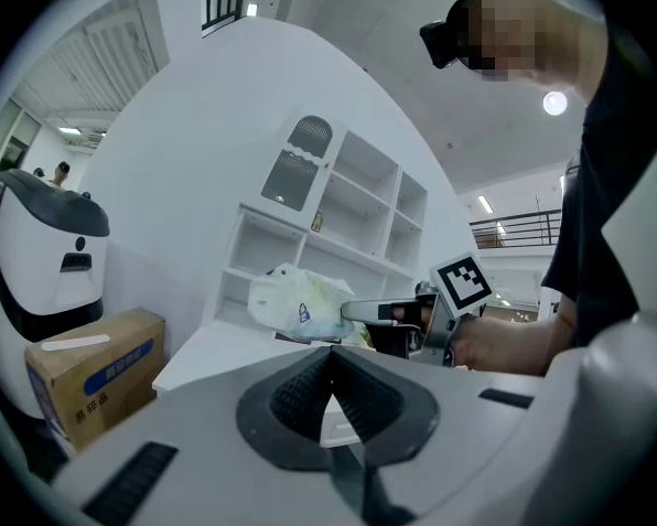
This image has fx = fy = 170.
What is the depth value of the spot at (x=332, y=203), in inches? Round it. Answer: ~39 inches
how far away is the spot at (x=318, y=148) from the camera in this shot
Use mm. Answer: ~691 millimetres
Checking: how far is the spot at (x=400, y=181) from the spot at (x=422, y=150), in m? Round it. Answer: ~0.96 metres
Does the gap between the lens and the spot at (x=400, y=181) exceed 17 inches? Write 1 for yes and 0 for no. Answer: 1
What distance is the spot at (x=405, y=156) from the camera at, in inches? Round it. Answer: ~50 inches
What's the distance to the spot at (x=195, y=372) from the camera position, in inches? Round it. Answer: ~12 inches
